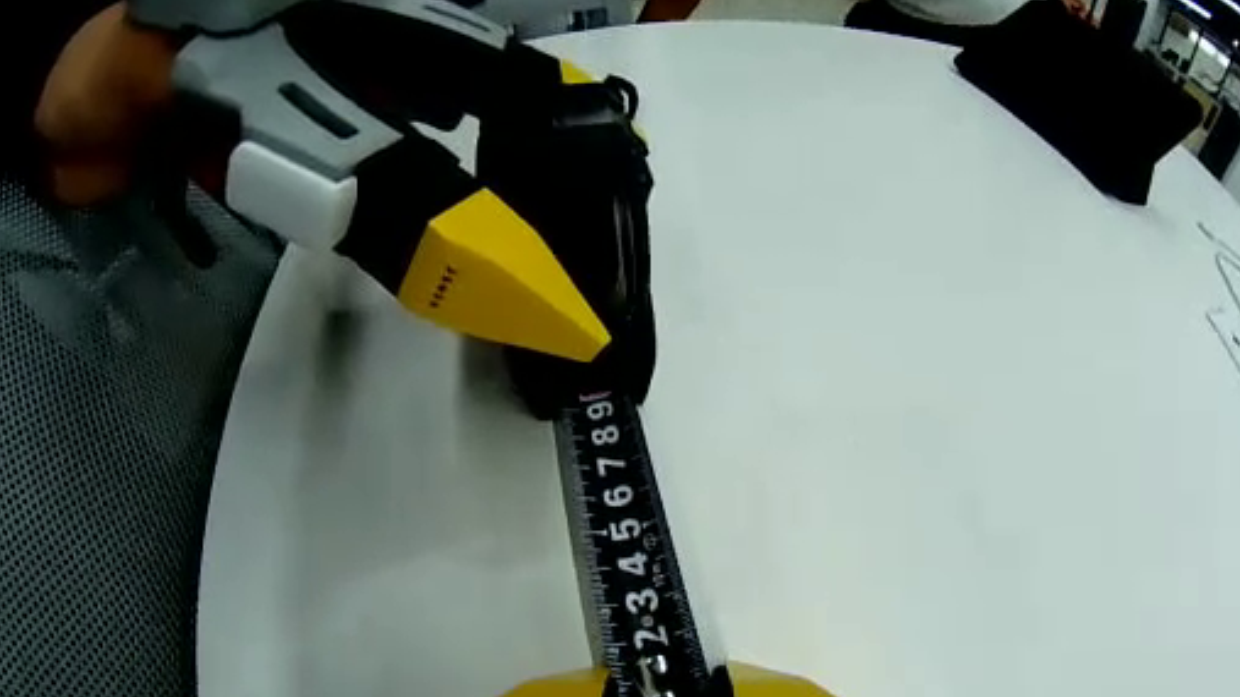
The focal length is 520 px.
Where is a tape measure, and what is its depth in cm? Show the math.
Location: (627, 568)
Endpoints: (577, 571), (674, 545)
Size in the image = sqrt((674 - 577)^2 + (571 - 545)^2) = 100 px
Actual size ≈ 2.6 cm
Depth = focal length * actual size / size in the image = 520 * 2.6 / 100 = 13.5 cm
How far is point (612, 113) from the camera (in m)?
0.118
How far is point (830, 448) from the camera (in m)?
0.157
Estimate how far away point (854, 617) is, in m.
0.130
